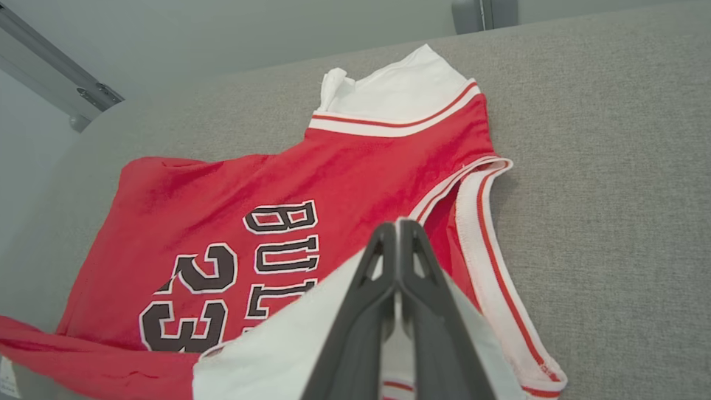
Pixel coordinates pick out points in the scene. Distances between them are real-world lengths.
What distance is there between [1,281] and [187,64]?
24.32 inches

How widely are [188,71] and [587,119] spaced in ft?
3.00

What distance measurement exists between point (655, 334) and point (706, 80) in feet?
0.62

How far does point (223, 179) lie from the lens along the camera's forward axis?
0.35 m

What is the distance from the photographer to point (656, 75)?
0.25m

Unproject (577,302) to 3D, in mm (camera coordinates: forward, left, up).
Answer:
(194, -124, -58)

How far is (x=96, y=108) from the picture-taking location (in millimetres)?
1004

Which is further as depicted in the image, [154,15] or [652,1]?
[154,15]

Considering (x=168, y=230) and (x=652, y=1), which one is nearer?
(x=168, y=230)

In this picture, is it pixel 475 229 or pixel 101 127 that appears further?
pixel 101 127

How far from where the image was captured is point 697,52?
0.811 feet

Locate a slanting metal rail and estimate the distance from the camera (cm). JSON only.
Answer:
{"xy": [9, 49], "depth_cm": 82.9}

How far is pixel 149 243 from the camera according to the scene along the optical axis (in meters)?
0.34

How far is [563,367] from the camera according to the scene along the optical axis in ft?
0.60

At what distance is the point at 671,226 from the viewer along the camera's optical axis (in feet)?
0.63

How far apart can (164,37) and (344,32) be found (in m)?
0.42

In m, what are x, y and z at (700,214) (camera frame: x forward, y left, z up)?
(0.190, -0.198, -0.008)

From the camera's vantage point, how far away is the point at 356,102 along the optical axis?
328 mm
